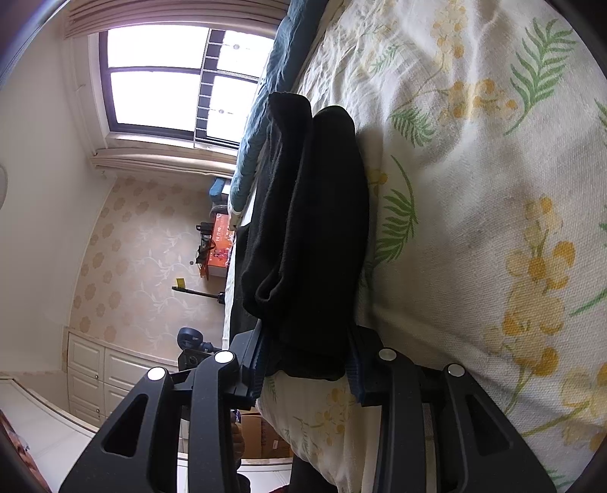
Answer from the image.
pixel (196,383) depth (from camera) - 62 millimeters
pixel (297,223) depth (from camera) - 104 millimeters
pixel (431,263) depth (from camera) - 83 millimeters
